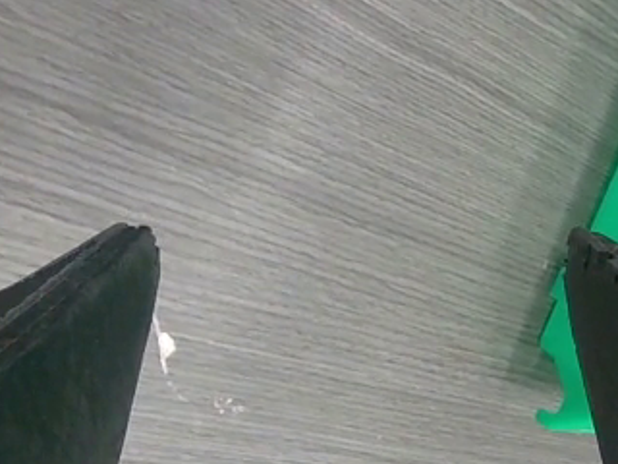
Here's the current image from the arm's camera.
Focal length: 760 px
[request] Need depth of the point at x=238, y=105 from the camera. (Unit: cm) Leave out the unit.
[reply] 24.5
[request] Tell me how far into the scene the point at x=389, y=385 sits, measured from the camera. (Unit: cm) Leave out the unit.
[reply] 31.1
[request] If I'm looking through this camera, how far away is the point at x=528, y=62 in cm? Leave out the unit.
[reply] 29.1
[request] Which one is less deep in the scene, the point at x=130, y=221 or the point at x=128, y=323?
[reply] point at x=128, y=323
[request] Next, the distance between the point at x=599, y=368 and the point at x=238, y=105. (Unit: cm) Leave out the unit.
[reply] 15.2
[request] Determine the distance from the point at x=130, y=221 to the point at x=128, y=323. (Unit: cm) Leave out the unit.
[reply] 10.8
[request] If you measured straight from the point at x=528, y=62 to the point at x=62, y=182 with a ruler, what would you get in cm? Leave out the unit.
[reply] 17.8
